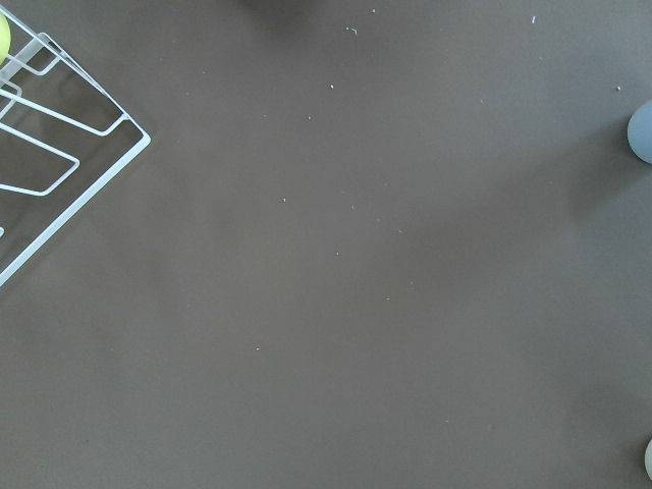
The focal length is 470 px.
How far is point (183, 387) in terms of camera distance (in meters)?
0.408

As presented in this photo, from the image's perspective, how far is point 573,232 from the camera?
0.424m

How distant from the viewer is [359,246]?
0.418 metres

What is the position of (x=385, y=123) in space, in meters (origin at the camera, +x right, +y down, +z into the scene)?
(0.053, -0.110, 0.424)

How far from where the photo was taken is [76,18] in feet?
1.377

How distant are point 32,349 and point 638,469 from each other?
1.772 ft

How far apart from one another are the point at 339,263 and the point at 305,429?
147mm

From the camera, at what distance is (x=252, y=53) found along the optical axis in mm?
423

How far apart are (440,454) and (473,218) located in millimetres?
209

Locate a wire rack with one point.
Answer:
(50, 153)

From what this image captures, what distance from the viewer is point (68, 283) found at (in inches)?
16.12

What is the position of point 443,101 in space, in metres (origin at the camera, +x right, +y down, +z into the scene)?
(0.105, -0.131, 0.426)

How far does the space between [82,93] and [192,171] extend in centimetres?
11.9

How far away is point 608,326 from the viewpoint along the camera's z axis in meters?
0.421

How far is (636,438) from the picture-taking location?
16.43 inches
